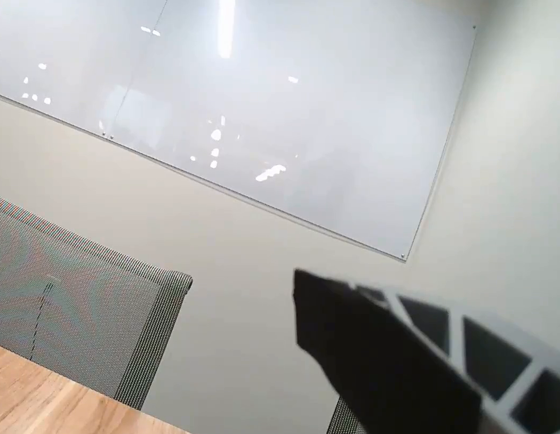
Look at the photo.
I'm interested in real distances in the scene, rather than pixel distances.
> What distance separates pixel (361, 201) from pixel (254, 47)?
0.86 m
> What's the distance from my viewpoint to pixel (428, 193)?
2.52 m
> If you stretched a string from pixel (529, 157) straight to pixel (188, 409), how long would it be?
1.66 m
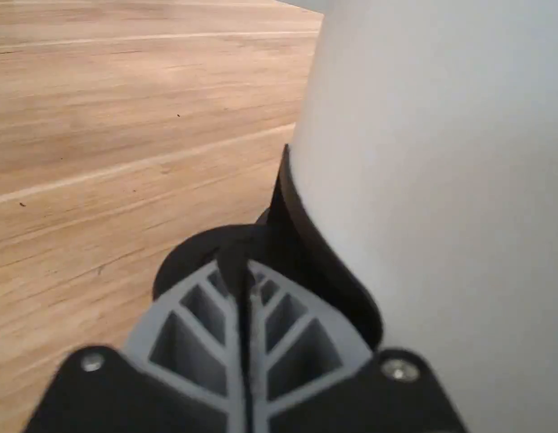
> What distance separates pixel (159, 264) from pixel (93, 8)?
0.42 m
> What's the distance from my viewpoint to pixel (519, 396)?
0.07 m
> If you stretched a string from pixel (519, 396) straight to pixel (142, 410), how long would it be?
0.06 m
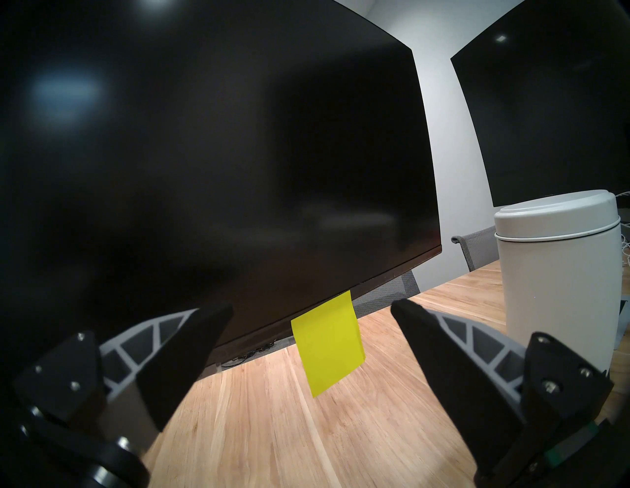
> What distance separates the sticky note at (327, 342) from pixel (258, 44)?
0.27 m
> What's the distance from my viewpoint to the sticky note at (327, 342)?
0.22 m
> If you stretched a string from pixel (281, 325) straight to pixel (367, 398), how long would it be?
0.29 m
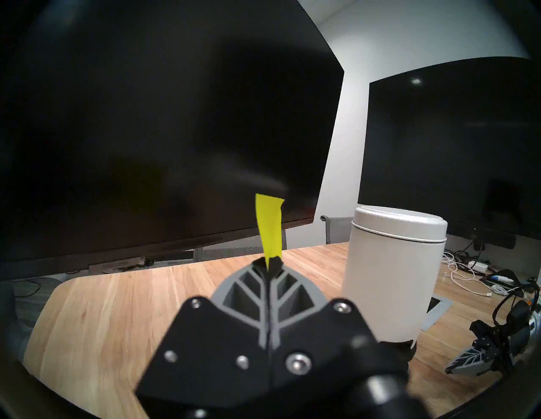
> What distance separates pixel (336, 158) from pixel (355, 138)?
0.25 m
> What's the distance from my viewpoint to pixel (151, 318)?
0.39 m
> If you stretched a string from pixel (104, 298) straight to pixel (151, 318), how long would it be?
0.15 m
